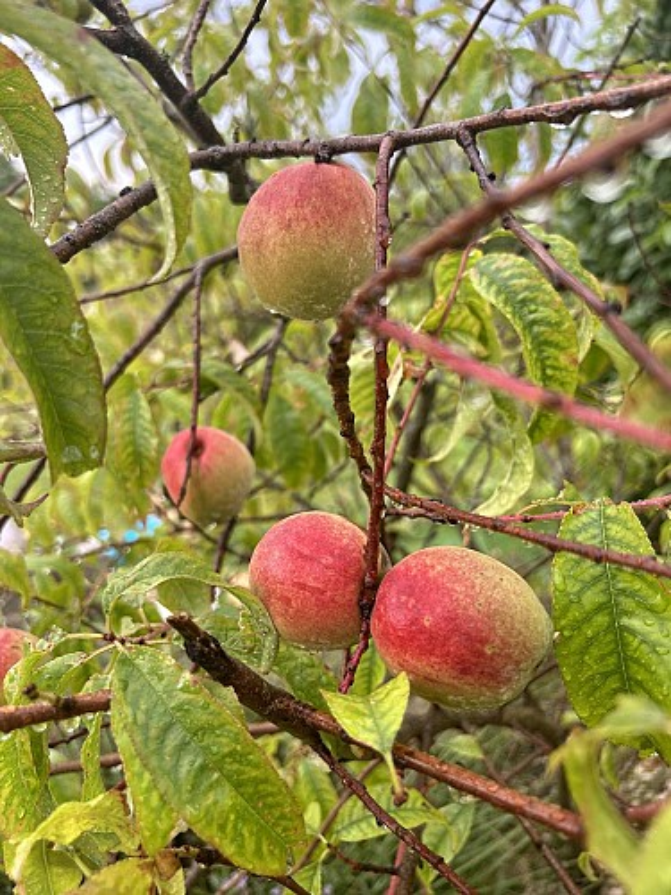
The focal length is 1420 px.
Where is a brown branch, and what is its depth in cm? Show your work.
Location: (382, 421)
Opposite edges: (344, 690), (387, 136)
Apparent size = sqrt((387 - 344)^2 + (690 - 136)^2) = 556 px
Real size: about 18.9 cm
Distance = focal length * real size / apparent size = 1420 * 18.9 / 556 = 48.3 cm
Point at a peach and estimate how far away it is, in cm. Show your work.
Location: (460, 627)
Opposite edges: (382, 586), (535, 666)
Apparent size = sqrt((535 - 382)^2 + (666 - 586)^2) = 173 px
Real size: about 6.3 cm
Distance = focal length * real size / apparent size = 1420 * 6.3 / 173 = 51.7 cm
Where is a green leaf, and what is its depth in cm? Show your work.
Location: (206, 763)
Opposite edges: (120, 654), (287, 865)
Apparent size = sqrt((287 - 120)^2 + (865 - 654)^2) = 269 px
Real size: about 8.5 cm
Distance = focal length * real size / apparent size = 1420 * 8.5 / 269 = 44.9 cm
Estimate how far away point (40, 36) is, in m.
0.394
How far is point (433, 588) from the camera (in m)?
0.516
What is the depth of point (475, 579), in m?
0.520
